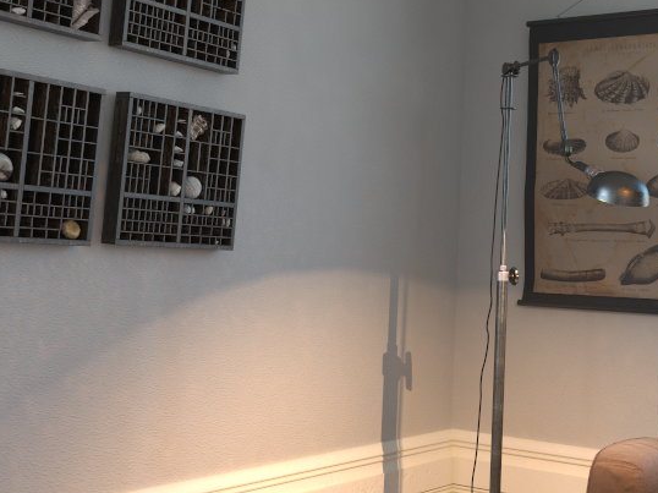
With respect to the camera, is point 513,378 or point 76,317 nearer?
point 76,317

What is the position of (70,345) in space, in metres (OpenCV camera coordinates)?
(-0.68, 0.26, 2.91)

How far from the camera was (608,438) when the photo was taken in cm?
407

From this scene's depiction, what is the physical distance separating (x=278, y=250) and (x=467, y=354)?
122cm

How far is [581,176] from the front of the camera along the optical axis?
4117 millimetres

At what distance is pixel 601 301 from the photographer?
160 inches

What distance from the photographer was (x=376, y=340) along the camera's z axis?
403cm

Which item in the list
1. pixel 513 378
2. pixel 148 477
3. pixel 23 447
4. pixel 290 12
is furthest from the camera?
pixel 513 378

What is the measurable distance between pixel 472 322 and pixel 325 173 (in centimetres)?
106

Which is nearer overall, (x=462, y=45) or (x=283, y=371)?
(x=283, y=371)

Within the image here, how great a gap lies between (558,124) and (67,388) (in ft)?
7.21

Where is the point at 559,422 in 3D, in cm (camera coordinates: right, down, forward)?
(89, 68, 419)

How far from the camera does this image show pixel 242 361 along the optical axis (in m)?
3.45

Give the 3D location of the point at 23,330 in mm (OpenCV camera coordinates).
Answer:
(-765, 210, 2787)

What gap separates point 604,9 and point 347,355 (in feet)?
5.46

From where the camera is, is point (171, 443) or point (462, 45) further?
point (462, 45)

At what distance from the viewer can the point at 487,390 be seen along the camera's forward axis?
4.38 metres

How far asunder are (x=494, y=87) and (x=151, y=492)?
219 centimetres

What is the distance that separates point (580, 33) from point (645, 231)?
32.0 inches

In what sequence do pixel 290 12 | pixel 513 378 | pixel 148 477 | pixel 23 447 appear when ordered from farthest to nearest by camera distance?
pixel 513 378, pixel 290 12, pixel 148 477, pixel 23 447

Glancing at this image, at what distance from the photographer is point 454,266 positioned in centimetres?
447

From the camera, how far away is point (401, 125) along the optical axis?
4125mm

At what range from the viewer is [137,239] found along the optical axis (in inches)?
119
